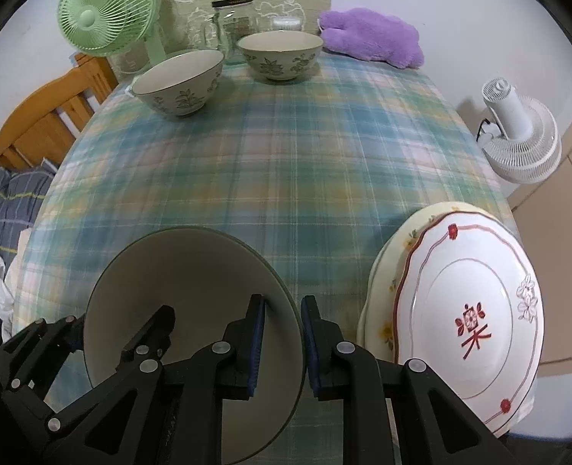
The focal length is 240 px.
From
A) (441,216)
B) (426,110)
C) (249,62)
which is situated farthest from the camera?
(426,110)

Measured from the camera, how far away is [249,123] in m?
0.261

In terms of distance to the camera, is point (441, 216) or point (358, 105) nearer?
point (441, 216)

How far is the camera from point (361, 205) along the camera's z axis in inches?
8.19

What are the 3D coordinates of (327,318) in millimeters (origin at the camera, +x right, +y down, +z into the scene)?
(31, 63, 164)

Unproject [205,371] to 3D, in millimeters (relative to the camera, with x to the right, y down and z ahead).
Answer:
(-25, 43, 60)

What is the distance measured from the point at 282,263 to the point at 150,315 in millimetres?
106

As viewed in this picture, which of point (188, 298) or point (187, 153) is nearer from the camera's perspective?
point (188, 298)

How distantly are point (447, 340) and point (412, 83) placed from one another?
432 millimetres

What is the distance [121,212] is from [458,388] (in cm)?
35.1

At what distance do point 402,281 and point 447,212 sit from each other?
82mm

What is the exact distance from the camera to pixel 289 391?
8.8 centimetres

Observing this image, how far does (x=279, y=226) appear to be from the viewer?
0.199 meters

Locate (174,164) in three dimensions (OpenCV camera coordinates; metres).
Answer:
(-0.124, -0.077, 0.235)

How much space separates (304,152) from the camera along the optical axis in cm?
23.7

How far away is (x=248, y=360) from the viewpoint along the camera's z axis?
0.068 metres

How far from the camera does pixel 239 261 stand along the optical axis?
0.379 feet

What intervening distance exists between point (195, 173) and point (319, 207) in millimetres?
132

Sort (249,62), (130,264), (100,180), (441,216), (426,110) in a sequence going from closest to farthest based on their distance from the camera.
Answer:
1. (130,264)
2. (441,216)
3. (100,180)
4. (249,62)
5. (426,110)

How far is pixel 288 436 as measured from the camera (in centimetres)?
12.3

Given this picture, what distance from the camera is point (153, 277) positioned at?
12.3 centimetres

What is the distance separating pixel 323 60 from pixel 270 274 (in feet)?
1.413

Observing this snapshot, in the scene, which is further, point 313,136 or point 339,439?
point 313,136
